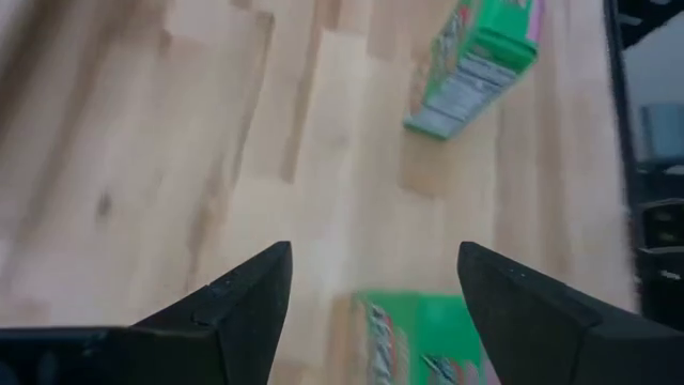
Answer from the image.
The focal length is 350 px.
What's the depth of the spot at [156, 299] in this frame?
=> around 23.3 cm
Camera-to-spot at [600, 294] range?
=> around 30.2 cm
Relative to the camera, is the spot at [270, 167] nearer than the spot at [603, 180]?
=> yes
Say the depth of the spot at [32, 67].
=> around 25.7 cm
